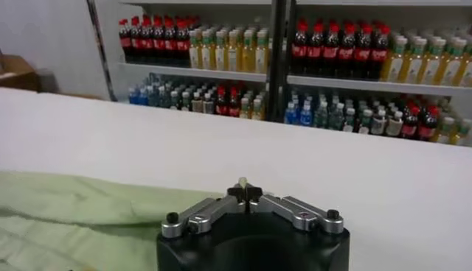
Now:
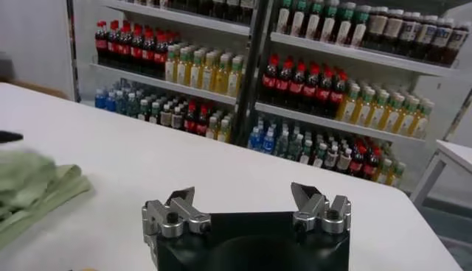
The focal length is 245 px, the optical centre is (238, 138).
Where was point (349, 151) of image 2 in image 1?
[400, 114]
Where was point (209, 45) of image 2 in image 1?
[231, 23]
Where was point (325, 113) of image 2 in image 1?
[367, 76]
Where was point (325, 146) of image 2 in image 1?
[370, 113]
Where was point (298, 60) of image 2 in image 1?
[329, 20]
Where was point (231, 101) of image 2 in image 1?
[262, 79]
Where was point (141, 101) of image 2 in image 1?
[172, 93]
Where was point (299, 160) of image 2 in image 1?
[341, 130]
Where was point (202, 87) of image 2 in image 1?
[229, 68]
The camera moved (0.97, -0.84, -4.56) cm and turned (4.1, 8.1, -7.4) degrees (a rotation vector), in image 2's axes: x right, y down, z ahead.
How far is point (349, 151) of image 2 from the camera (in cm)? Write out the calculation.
In image 1: (400, 114)
Lens distortion: small
Without the rotation = (400, 114) rotated by (-4.1, -8.1, 7.4) degrees = (355, 150)
Disparity in x = 355 - 349 = 6 px, too small to triangulate
Depth by eye: about 132.9 cm
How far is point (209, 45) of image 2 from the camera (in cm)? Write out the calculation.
In image 1: (231, 23)
Lens distortion: small
Without the rotation = (231, 23) rotated by (-4.1, -8.1, 7.4) degrees = (210, 41)
Disparity in y = 41 - 45 = -4 px, too small to triangulate
Depth by eye: about 155.0 cm
